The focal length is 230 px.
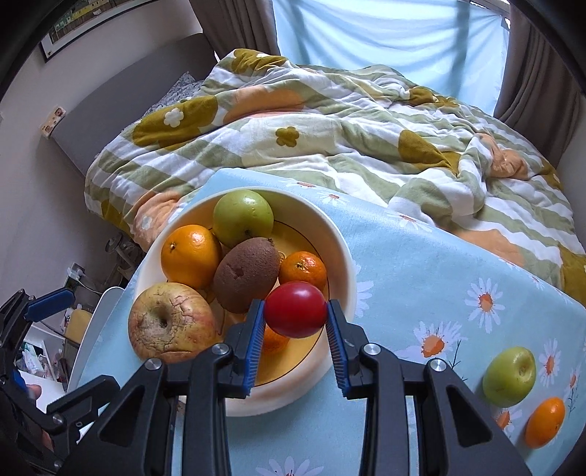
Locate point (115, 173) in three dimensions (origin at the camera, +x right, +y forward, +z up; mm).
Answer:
(-645, 592, 279)

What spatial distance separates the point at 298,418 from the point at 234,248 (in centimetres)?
14.5

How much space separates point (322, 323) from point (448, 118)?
0.882 metres

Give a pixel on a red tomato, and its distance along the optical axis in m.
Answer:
(295, 314), 0.106 m

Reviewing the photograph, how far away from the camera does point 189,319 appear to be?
5.24 inches

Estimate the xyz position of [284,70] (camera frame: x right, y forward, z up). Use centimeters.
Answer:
(-3.3, 59.9, 62.4)

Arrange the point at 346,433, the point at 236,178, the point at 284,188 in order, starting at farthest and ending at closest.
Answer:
the point at 236,178 > the point at 284,188 > the point at 346,433

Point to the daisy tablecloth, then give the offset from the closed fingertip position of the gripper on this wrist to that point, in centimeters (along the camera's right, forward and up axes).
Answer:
[421,285], offset (11.3, 4.7, 0.5)

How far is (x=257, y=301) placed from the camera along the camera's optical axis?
116 mm

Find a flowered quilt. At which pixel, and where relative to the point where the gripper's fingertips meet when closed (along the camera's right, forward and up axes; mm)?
(329, 135), offset (94, 401, 336)

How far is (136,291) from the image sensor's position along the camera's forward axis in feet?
0.579

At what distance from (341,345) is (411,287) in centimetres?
12.7

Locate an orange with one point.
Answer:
[545, 421]

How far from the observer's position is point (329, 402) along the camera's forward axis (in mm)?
144

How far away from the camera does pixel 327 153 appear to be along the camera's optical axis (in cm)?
54.2

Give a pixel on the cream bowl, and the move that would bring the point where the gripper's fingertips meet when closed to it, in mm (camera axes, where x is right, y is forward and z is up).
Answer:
(344, 263), offset (36, 31, 27)

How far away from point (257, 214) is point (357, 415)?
182 millimetres

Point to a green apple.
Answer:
[509, 376]

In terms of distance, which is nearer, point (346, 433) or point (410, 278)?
point (346, 433)

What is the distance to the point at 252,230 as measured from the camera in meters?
0.183

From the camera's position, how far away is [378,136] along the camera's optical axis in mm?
498

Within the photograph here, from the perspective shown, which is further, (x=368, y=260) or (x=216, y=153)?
(x=216, y=153)

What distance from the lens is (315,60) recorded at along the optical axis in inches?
39.74
